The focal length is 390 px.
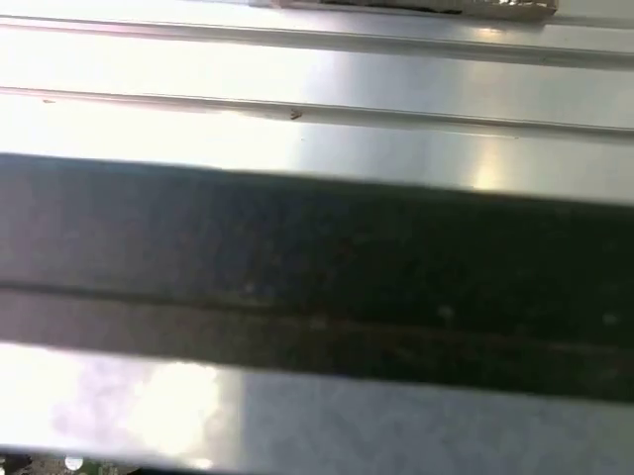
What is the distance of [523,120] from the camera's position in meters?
0.203

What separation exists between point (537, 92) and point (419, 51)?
0.065 metres

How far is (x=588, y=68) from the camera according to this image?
0.203 meters

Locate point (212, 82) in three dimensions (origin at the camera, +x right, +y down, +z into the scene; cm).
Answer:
(-5.5, -8.6, 21.0)

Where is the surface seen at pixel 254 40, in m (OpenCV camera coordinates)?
(-0.032, -0.108, 0.210)

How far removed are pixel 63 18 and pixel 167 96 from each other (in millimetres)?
71

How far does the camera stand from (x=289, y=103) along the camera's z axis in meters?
0.210

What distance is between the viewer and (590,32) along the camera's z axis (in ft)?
0.664

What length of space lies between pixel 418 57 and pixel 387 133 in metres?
0.043

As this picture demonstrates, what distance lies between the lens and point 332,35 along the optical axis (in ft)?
0.682

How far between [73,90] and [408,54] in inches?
7.12

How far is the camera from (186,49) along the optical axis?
0.692ft

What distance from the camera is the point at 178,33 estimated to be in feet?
0.692

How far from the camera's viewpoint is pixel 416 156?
20.5 cm

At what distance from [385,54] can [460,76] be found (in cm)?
4.1

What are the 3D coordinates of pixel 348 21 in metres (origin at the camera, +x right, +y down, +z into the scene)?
(0.018, -0.117, 0.207)

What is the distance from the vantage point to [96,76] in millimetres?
211

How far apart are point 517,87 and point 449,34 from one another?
46 mm
